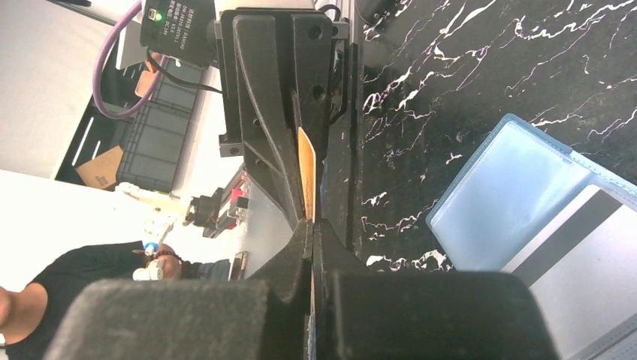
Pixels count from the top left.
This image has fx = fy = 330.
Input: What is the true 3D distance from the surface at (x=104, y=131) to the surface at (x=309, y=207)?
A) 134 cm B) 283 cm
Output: B) 283 cm
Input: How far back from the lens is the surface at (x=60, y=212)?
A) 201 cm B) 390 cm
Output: A) 201 cm
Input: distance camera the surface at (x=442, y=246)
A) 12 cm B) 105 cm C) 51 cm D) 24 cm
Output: D) 24 cm
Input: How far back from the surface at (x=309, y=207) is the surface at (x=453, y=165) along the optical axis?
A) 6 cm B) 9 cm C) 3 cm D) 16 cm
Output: B) 9 cm
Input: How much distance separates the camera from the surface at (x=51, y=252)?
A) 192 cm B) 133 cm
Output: A) 192 cm
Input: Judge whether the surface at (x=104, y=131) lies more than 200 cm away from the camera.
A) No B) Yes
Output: B) Yes
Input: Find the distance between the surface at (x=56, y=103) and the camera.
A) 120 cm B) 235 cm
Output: B) 235 cm
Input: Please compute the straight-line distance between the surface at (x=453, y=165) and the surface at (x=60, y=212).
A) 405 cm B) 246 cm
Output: B) 246 cm
